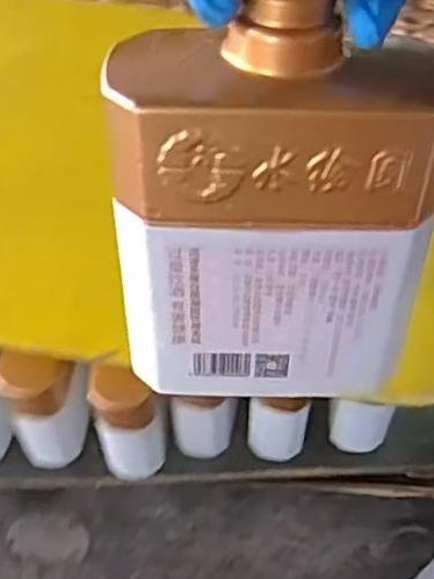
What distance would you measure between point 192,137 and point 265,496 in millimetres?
602

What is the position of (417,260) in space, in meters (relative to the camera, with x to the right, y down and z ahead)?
(0.071, -0.010, 0.268)

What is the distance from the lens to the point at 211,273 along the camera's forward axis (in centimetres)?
27.1

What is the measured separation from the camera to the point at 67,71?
84.3cm

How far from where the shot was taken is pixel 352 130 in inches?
9.04

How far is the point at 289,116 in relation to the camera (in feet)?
0.744

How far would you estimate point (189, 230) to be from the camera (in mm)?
257

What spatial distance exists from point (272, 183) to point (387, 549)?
0.696 m

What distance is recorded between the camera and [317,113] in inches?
8.90

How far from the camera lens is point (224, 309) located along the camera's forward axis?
0.284 metres

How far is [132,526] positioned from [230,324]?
57.9 cm

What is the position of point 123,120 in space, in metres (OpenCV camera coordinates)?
(-0.028, -0.050, 0.233)

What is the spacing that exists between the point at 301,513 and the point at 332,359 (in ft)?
1.790

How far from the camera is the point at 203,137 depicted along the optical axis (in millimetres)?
232

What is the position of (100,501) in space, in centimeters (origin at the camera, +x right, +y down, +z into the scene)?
(-11.9, 21.8, 78.6)

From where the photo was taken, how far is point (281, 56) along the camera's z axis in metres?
0.223
